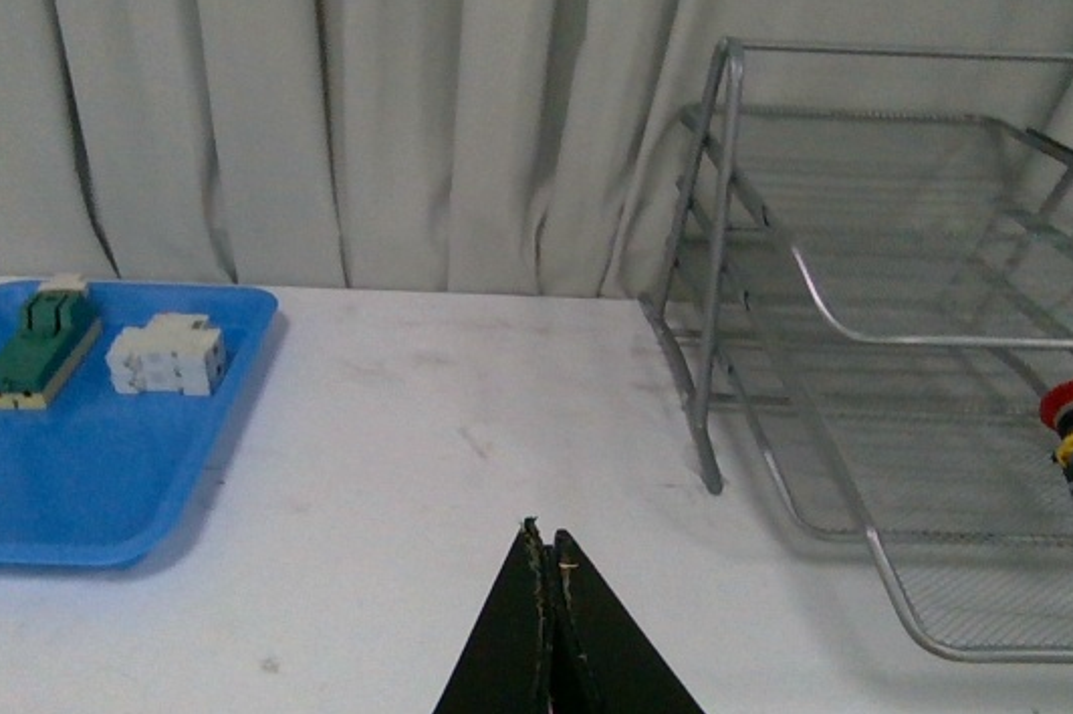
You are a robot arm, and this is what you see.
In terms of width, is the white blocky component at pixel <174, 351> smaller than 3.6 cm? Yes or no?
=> no
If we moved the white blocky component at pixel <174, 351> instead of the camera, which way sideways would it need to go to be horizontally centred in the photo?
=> right
